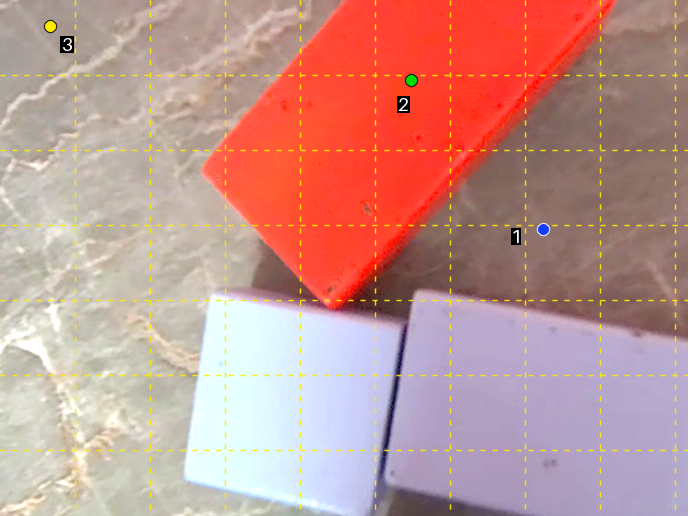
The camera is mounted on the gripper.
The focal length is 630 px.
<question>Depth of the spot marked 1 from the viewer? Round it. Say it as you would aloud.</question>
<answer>ten centimetres</answer>
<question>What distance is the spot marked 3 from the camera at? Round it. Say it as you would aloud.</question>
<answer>thirteen centimetres</answer>
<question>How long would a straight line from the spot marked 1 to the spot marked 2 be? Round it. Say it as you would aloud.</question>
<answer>three centimetres</answer>
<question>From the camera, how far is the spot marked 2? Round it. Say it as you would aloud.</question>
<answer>ten centimetres</answer>
